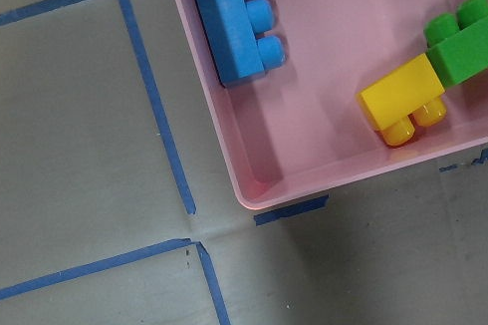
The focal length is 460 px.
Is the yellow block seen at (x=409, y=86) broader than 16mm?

Yes.

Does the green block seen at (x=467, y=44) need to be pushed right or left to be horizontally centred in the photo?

Left.

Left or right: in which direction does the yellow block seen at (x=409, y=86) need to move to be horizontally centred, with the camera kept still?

Left.

